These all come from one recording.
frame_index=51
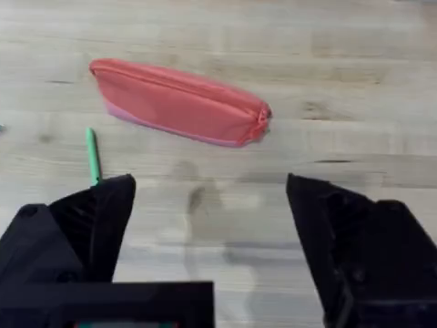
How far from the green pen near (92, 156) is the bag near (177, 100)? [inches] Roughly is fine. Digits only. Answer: 6
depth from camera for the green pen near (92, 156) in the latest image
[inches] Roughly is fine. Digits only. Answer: 18
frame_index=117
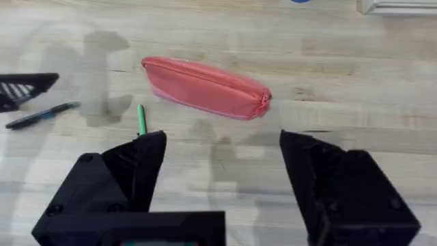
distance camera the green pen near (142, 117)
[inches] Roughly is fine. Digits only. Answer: 19
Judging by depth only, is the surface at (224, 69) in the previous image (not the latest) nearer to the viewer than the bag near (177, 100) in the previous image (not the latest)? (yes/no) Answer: no
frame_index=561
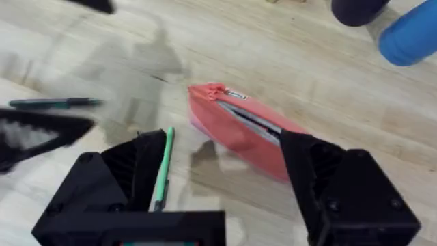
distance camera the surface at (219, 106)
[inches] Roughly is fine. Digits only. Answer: 12
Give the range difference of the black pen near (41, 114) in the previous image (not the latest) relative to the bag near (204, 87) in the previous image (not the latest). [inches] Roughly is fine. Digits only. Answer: 3
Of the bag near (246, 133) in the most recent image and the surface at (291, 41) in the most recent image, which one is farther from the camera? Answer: surface at (291, 41) in the most recent image
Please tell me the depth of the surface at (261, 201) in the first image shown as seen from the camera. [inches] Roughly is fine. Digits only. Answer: 18
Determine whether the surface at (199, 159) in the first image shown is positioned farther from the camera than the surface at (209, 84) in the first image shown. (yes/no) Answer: yes
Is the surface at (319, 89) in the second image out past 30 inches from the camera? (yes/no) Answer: no
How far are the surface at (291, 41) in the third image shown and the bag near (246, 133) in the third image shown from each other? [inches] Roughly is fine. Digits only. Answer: 8
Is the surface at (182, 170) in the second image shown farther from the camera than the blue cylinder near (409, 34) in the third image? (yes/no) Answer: yes
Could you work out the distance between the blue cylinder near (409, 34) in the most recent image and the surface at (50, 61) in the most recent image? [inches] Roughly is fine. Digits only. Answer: 22
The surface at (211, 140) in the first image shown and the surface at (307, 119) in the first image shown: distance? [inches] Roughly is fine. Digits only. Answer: 6
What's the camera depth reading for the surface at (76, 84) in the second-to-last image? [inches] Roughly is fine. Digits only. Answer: 20
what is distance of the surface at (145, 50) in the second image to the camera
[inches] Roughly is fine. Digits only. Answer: 20
